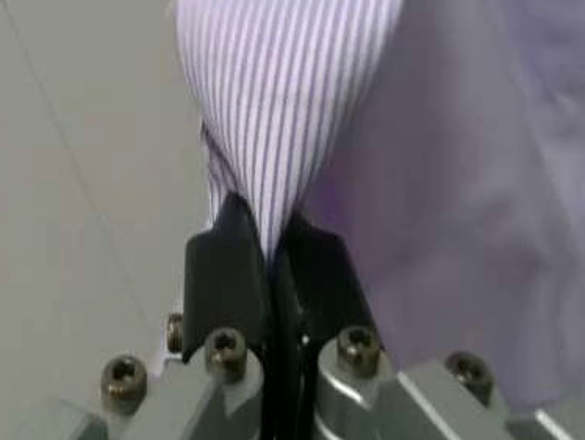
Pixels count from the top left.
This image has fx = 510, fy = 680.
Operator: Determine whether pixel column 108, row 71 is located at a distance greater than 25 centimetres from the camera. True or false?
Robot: true
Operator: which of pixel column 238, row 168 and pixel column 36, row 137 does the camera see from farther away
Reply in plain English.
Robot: Pixel column 36, row 137 is further away.
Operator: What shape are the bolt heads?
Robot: Round, with a socket in the middle
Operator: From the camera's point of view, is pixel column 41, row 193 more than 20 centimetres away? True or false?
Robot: true
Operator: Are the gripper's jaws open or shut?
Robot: Shut, pinching the cloth
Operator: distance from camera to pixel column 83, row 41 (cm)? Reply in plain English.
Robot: About 45.1 centimetres from the camera.
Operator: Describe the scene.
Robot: A gripper with black fingers and grey metal parts is pinching a piece of striped purple and white cloth. Plain light purple fabric hangs or lies on the right, and a plain greyish-beige surface is on the left.
